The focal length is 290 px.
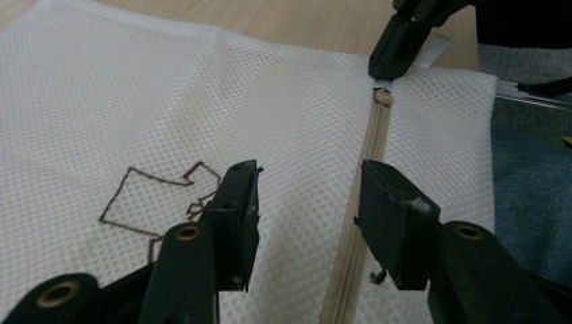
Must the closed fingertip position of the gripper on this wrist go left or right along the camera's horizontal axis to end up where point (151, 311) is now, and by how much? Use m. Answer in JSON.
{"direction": "left", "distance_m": 0.033}

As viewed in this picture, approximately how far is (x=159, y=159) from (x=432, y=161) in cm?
15.4

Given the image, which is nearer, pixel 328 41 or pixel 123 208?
pixel 123 208

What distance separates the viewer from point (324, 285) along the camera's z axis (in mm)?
134

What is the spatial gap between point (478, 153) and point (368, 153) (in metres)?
0.060

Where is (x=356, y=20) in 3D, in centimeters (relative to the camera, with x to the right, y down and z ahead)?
(6.5, -12.6, 26.0)

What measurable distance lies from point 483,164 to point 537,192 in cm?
9.3

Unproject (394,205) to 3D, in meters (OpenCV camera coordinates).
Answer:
(0.028, 0.011, 0.075)

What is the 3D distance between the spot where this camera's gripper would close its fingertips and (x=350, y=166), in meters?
0.058

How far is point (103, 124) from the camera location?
0.615 feet

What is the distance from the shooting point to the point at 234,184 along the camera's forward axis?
0.084 m

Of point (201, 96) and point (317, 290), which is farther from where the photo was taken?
point (201, 96)

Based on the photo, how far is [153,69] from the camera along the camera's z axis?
216mm

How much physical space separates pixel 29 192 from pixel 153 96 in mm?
90

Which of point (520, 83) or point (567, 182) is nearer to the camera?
point (567, 182)

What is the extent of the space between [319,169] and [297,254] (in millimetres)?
48

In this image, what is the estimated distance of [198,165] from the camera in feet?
0.556

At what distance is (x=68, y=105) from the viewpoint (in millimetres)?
198

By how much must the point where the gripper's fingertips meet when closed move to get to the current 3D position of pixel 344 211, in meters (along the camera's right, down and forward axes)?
(0.020, 0.019, 0.039)

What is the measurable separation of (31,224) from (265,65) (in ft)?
0.559

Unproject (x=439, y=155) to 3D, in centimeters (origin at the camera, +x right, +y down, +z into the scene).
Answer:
(8.6, -0.3, 16.2)

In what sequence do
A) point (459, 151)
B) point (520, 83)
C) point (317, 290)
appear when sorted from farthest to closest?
point (520, 83) → point (459, 151) → point (317, 290)

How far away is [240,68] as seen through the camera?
8.49 inches

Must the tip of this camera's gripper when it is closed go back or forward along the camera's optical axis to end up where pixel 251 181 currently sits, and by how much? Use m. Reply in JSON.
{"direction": "back", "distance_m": 0.022}

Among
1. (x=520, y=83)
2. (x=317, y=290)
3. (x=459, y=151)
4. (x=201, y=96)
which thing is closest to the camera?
(x=317, y=290)

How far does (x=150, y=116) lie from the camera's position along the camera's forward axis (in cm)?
18.9

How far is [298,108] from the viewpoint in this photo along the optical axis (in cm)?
19.2
